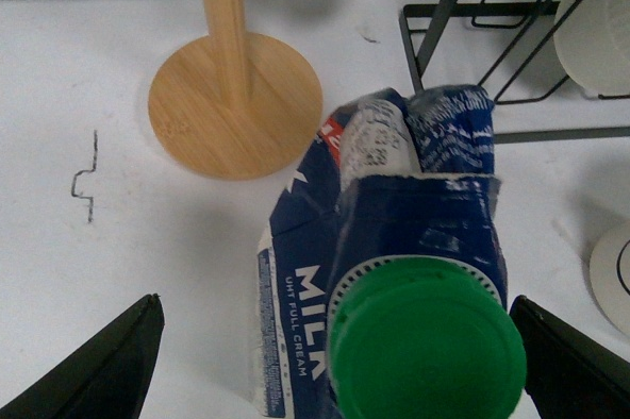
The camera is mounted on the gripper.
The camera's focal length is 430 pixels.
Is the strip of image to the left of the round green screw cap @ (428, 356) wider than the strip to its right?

Yes

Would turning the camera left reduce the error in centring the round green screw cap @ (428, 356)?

No

